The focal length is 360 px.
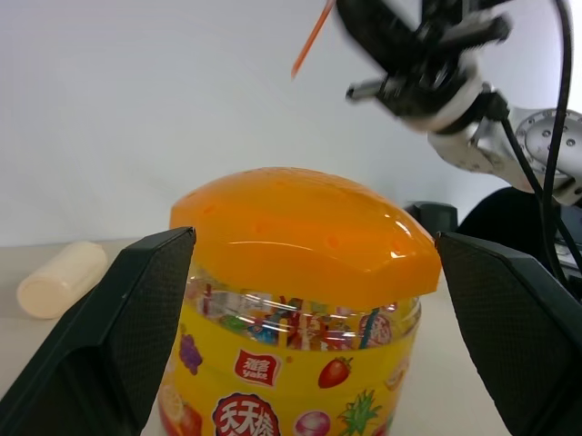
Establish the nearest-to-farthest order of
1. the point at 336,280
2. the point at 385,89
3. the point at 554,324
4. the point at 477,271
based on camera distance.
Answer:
the point at 554,324 → the point at 477,271 → the point at 336,280 → the point at 385,89

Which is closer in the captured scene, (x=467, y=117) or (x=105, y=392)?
(x=105, y=392)

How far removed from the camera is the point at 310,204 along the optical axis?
5.60 inches

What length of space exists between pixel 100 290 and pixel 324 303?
0.269 ft

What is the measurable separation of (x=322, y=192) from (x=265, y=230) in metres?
0.04

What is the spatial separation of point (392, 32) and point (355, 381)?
20.1 cm

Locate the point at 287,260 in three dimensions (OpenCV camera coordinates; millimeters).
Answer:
(-1, 14, 127)

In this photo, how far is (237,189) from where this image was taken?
157mm

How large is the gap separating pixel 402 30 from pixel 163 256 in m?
0.21

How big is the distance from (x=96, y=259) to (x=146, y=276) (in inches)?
17.88

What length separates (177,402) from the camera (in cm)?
15.4

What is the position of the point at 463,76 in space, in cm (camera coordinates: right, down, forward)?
(11.4, -9.4, 23.5)

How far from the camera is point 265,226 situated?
0.13 metres

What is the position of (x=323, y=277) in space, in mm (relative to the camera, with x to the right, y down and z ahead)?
(12, 20, 127)

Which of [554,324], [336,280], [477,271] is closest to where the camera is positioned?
[554,324]

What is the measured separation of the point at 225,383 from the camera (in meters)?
0.14

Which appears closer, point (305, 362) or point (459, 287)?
point (459, 287)

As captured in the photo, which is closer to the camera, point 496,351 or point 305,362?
point 496,351

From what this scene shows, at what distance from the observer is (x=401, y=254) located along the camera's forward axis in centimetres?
13.5

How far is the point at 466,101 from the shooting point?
0.814ft

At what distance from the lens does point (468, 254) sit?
0.288ft

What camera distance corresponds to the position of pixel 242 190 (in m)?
0.15

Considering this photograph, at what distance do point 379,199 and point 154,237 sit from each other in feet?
0.37
